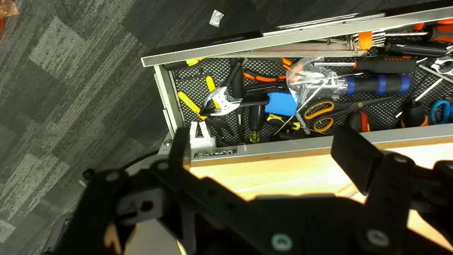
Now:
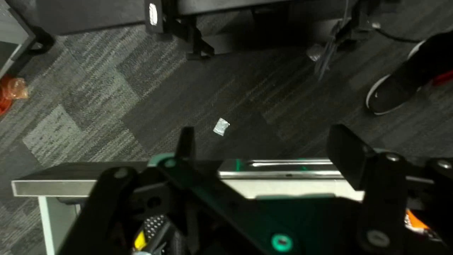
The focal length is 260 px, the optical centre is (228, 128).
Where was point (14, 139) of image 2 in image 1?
[20, 57]
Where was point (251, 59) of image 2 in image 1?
out of view
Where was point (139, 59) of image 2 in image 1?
out of view
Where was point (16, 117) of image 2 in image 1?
[12, 35]
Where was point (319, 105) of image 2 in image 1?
out of view
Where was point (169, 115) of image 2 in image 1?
[167, 14]
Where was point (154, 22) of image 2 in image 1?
out of view
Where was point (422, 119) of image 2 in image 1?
out of view
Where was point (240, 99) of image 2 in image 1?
out of view
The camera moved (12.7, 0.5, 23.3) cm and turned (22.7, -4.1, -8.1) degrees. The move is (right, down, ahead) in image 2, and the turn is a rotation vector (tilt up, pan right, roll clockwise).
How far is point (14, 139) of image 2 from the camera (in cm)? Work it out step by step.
In image 1: (20, 57)
Lens distortion: small
With the camera's turn undone = (20, 57) rotated by (-22.7, 4.1, 8.1) degrees = (61, 138)
Disparity in x = 61 - 14 = 47 px
Pixels from centre = 61 - 228 = -167 px
Depth = (focal length * move right - pixels from centre * move ahead) / disparity = (260 * 12.7 - (-167) * 23.3) / 47 = (3302 - (-3891.1)) / 47 = 7193.1 / 47 = 153.0 cm
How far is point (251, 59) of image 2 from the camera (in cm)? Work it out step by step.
In image 1: out of view, so can't triangulate
Estimated depth ~ 122.7 cm
